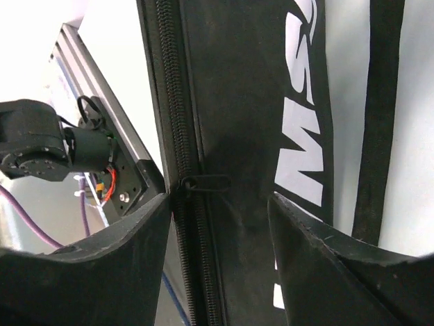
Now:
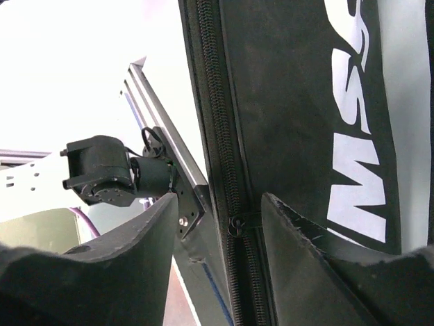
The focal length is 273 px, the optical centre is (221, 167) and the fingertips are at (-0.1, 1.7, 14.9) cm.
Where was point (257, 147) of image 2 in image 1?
[211, 107]
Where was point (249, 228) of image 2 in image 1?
[200, 191]
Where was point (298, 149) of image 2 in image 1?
[251, 109]
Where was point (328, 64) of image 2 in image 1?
[282, 26]
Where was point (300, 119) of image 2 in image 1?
[253, 80]
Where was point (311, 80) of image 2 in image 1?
[266, 41]
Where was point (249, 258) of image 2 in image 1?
[198, 223]
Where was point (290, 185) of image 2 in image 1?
[241, 146]
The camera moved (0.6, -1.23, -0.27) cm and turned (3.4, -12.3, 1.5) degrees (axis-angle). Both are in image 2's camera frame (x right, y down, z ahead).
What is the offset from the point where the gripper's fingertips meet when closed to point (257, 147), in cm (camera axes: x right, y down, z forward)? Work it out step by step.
In image 1: (211, 107)
Lens distortion: small
Corrected for the turn = (211, 107) rotated by (-3.4, 12.3, -1.5) degrees = (269, 123)
Disparity in y = 123 − 147 = -24 px
Pixels from centre = 123 − 167 = -44 px
Depth = (focal length × move down − pixels from centre × move ahead) ÷ disparity = (273 × (-1.23) − (-44) × (-0.27)) ÷ (-24) = (-335.79 − 11.88) ÷ (-24) = -347.67 ÷ (-24) = 14.5 cm
Right of the camera = (x − centre x) × depth ÷ focal length = (257 − 221) × 14.5 ÷ 273 = 1.9 cm
Down from the camera = (y − centre y) × depth ÷ focal length = (147 − 167) × 14.5 ÷ 273 = -1.1 cm
Offset = (right, down, depth) − fingertips = (1.9, -1.1, 14.5) − (-0.1, 1.7, 14.9) = (2.0, -2.8, -0.4) cm
Is that point where the fingertips would close? no
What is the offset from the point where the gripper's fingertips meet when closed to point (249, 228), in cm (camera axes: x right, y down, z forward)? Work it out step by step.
In image 1: (200, 191)
Lens distortion: small
Corrected for the turn = (200, 191) rotated by (-3.4, 12.3, -1.5) degrees = (260, 207)
Disparity in y = 207 − 228 = -21 px
Pixels from centre = 207 − 167 = 40 px
Depth = (focal length × move down − pixels from centre × move ahead) ÷ disparity = (273 × (-1.23) − 40 × (-0.27)) ÷ (-21) = (-335.79 − (-10.8)) ÷ (-21) = -324.99 ÷ (-21) = 15.5 cm
Right of the camera = (x − centre x) × depth ÷ focal length = (249 − 221) × 15.5 ÷ 273 = 1.6 cm
Down from the camera = (y − centre y) × depth ÷ focal length = (228 − 167) × 15.5 ÷ 273 = 3.5 cm
Offset = (right, down, depth) − fingertips = (1.6, 3.5, 15.5) − (-0.1, 1.7, 14.9) = (1.7, 1.8, 0.6) cm
Is that point where the fingertips would close? maybe
